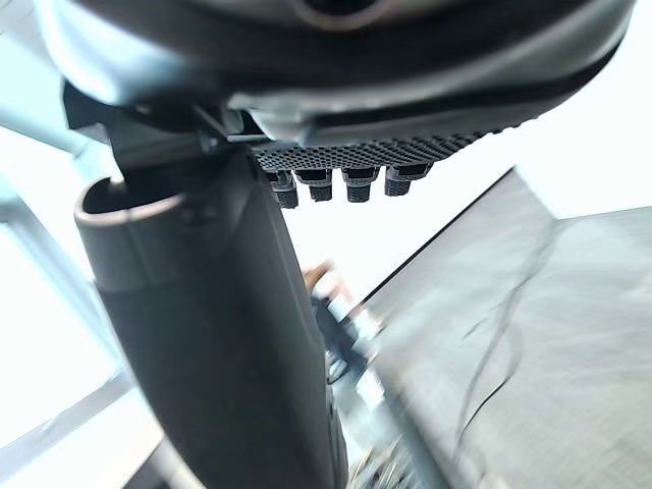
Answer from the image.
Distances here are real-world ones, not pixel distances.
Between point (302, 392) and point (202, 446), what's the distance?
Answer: 0.9 inches
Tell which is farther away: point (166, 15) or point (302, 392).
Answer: Point (302, 392)
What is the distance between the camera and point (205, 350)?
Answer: 2.3 inches
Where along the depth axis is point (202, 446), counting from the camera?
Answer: 2.5 inches
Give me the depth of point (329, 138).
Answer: 2.6 inches
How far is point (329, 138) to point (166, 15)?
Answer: 1.3 inches
